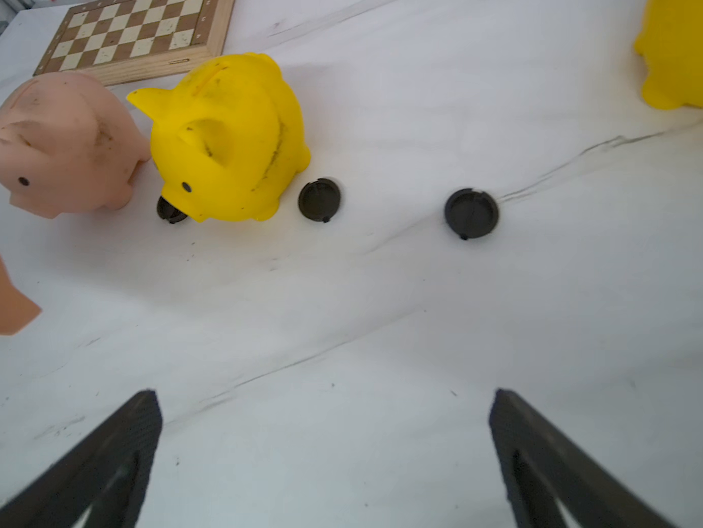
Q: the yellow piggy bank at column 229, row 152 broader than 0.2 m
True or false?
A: false
